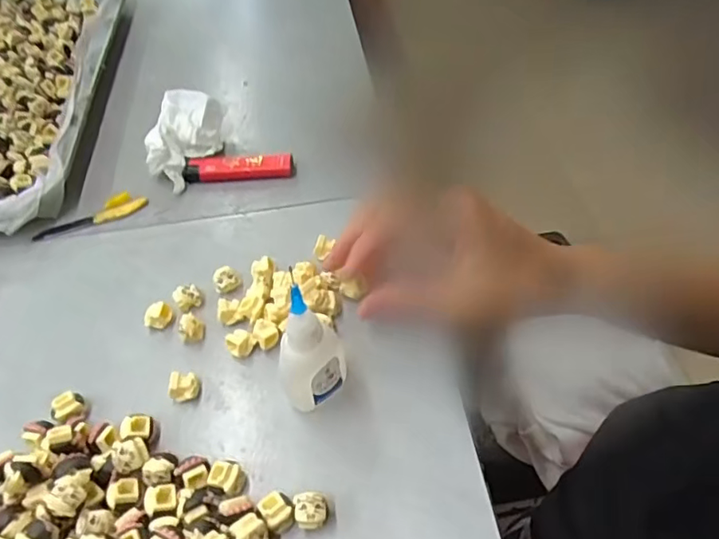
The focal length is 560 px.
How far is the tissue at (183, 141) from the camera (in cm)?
42.9
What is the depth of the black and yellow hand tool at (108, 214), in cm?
39.4
